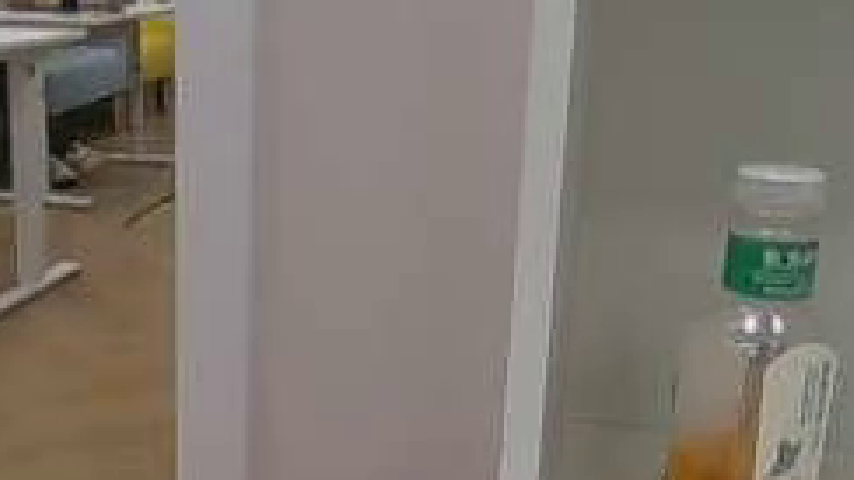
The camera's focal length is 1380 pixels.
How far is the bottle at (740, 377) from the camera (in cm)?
60.9
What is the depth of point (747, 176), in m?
0.620
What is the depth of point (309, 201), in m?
0.896
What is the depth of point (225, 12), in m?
0.868
